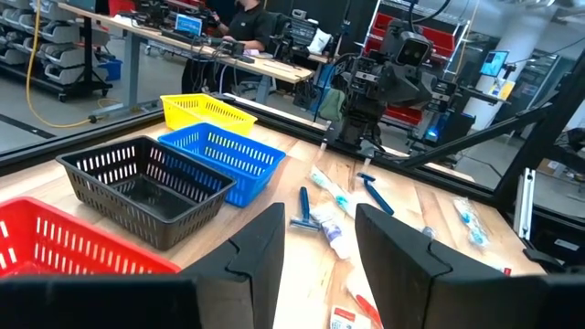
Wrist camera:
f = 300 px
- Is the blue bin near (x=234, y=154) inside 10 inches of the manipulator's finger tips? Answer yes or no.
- no
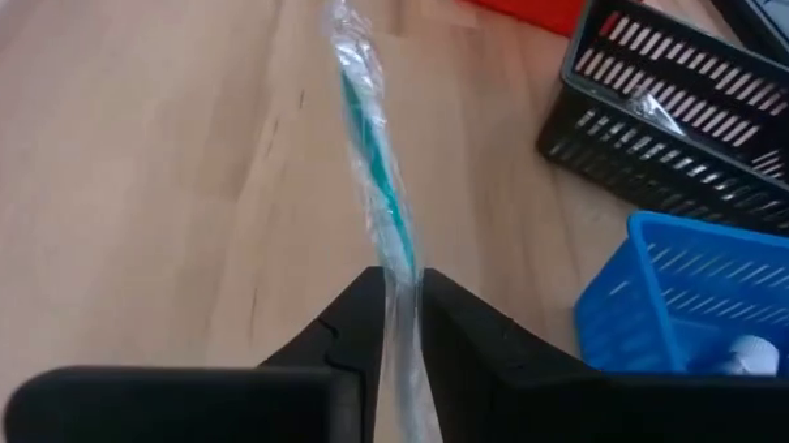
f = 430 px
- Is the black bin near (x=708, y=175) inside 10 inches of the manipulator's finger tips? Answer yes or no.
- yes
